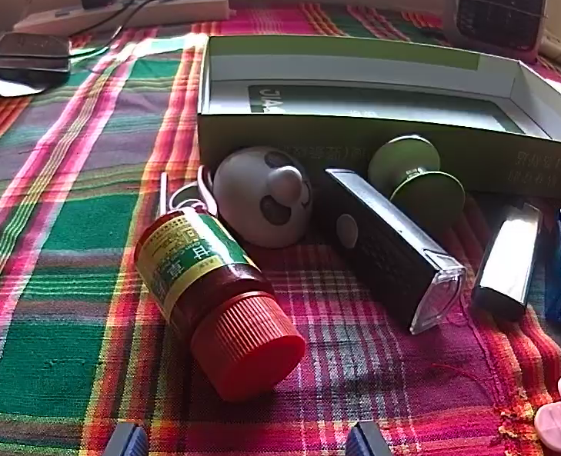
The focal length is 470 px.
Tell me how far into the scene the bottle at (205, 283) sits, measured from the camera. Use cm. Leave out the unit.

12.4

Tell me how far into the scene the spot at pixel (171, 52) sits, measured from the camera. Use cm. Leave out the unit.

38.1

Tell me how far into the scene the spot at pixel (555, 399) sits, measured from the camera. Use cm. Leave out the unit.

13.2

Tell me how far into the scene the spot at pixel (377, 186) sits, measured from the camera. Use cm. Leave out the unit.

20.3

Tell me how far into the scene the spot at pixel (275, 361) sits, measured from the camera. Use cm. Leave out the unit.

12.0

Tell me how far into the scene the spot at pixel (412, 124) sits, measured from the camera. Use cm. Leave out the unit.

20.1

